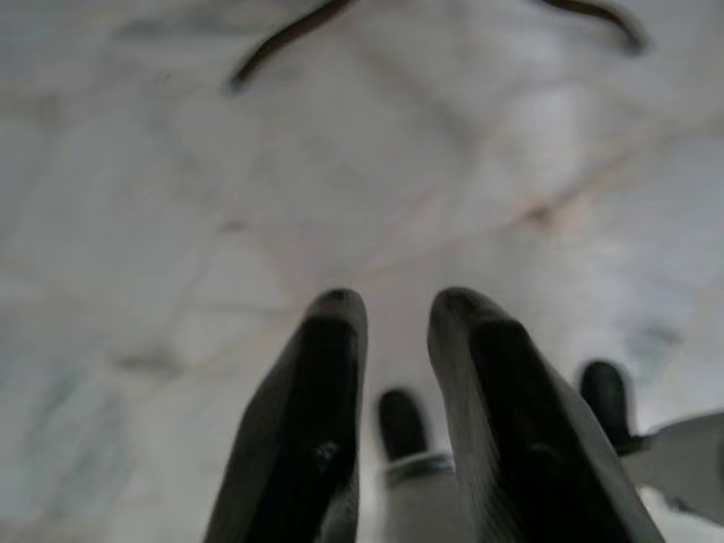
Less than 300 mm from the camera: is that where the surface at (586, 164) is? Return a boolean. False
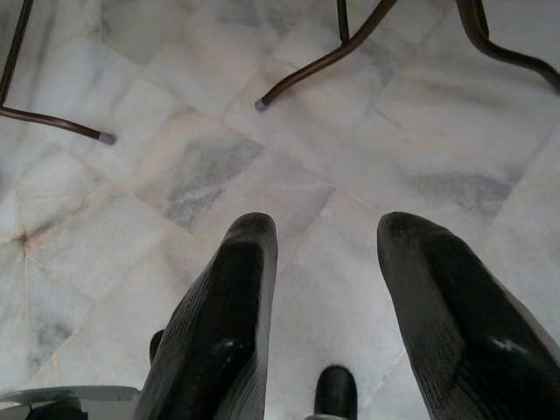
Less than 2000 mm from the camera: is that where the surface at (24, 100) is? Return a boolean. True
